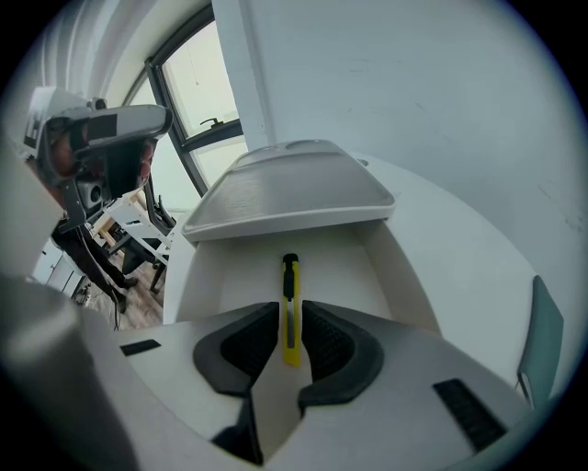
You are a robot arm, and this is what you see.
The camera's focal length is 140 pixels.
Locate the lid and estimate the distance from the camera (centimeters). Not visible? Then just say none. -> (288, 199), 13cm
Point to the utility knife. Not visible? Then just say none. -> (288, 287)
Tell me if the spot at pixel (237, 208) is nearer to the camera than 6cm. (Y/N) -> N
